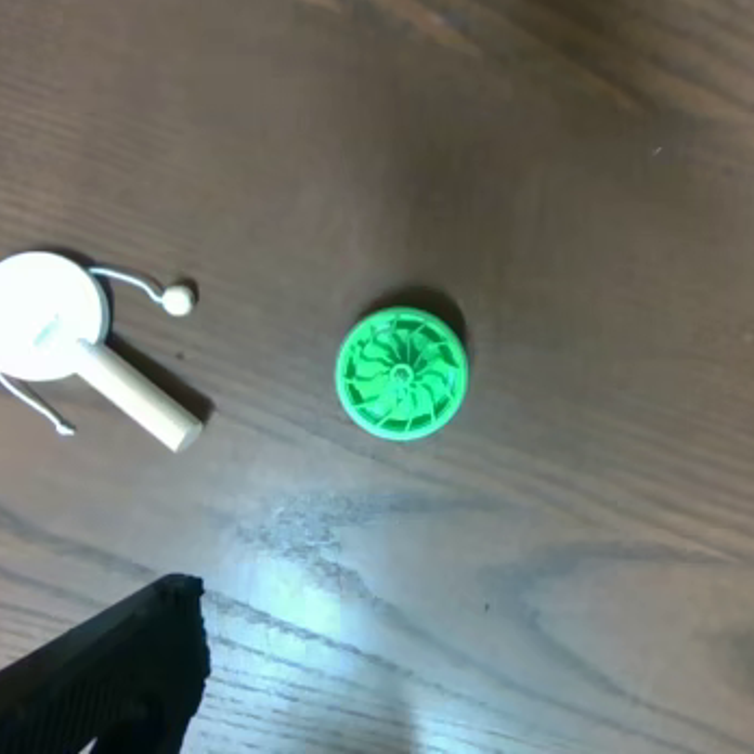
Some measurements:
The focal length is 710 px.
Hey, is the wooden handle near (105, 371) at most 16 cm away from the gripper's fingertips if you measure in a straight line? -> No.
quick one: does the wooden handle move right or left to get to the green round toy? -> Right.
